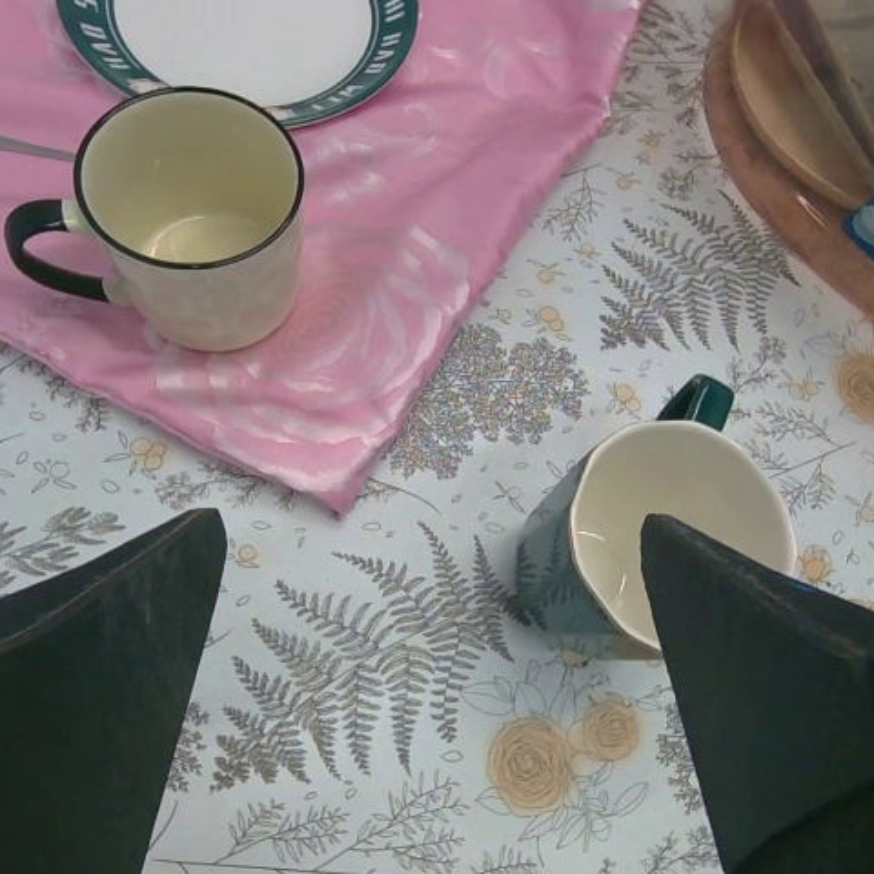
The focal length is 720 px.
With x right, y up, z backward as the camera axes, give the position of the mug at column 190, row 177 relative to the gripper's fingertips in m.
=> (-0.114, 0.143, -0.183)
